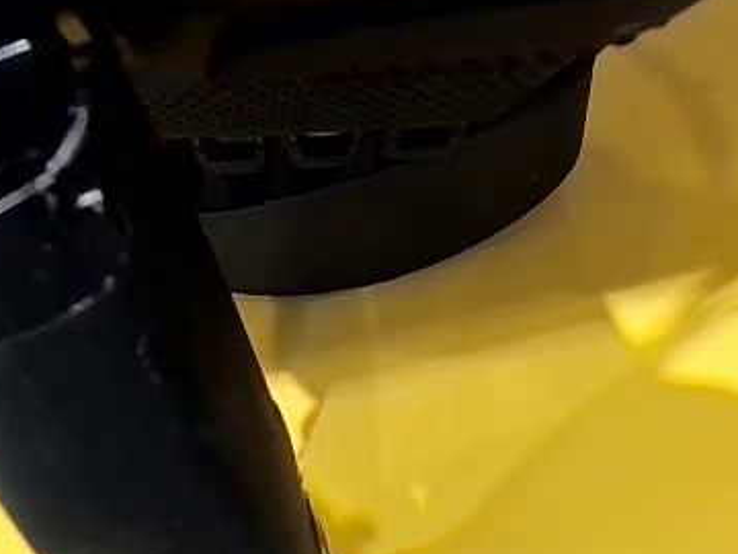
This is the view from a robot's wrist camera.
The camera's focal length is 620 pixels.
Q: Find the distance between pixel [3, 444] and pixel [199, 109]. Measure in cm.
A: 3.9
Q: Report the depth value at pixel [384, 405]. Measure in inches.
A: 6.2
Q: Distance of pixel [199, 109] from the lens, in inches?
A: 2.5
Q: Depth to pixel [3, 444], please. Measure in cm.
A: 5.5
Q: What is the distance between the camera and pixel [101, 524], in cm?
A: 5.9
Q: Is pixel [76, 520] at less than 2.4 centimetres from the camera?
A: no
